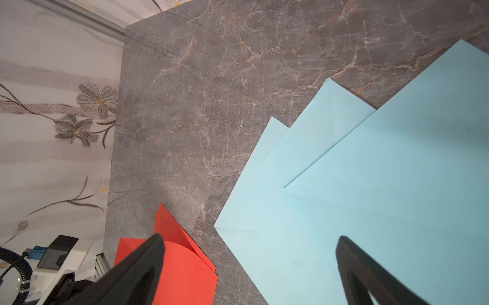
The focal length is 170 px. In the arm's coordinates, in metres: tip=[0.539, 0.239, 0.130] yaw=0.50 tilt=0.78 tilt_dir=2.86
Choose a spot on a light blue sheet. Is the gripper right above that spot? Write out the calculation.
Light blue sheet: at (406, 170)
Going straight down, the gripper lands at: (310, 202)
Gap right in the image ≈ 0.080 m
Gap up in the image ≈ 0.036 m
Image right, in the arm's axes = (cos(yaw), sin(yaw)) = (cos(0.50), sin(0.50)) = (0.878, 0.479)
Image up, in the arm's axes = (-sin(yaw), cos(yaw)) = (-0.479, 0.878)
Move = gap right × image right + gap up × image up = 0.080 × (0.878, 0.479) + 0.036 × (-0.479, 0.878) = (0.053, 0.070) m
Target = tip + move = (0.539, 0.239) + (0.053, 0.070) = (0.592, 0.309) m
Length of the move = √(0.053² + 0.070²) = 0.088 m
Lined up (within 0.02 m)? 0.088 ≥ 0.02, so no
